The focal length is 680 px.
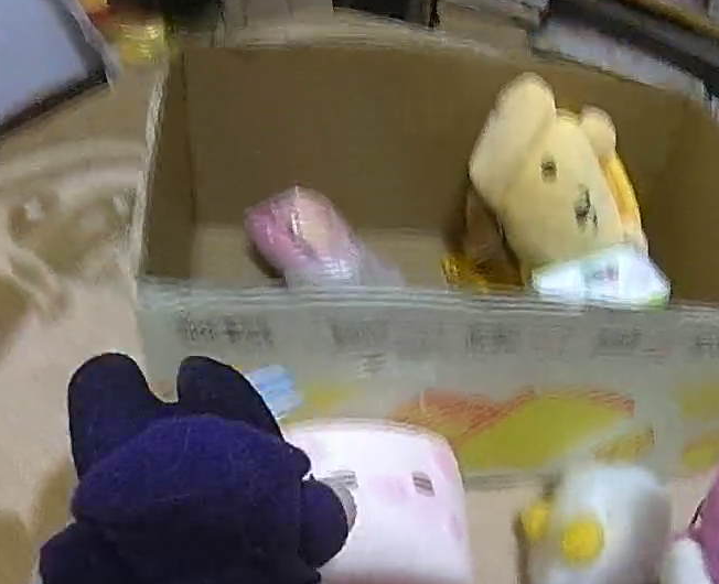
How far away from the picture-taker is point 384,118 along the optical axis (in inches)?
11.83

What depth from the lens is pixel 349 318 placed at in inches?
6.93

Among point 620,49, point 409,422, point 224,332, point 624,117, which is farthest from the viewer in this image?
point 620,49

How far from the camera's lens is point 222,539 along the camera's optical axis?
0.10 meters

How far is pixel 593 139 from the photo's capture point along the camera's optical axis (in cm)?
28.3

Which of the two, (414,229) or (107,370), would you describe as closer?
(107,370)

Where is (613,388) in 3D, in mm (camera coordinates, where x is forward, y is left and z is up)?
(219, -87, -29)

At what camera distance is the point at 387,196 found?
33.5cm

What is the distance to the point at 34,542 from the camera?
0.699ft

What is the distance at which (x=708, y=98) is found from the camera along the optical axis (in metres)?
1.08

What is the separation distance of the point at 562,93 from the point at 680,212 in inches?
3.31

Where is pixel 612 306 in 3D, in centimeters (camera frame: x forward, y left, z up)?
(18.4, -7.2, -0.1)

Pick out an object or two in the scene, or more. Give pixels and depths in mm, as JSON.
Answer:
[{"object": "cardboard box", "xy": [444, 352], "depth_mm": 192}]

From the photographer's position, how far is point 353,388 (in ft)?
0.66

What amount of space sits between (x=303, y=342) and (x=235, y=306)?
0.02m

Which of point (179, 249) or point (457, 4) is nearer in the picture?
point (179, 249)

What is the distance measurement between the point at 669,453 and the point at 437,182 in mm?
164

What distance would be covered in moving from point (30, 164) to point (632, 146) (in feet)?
1.17
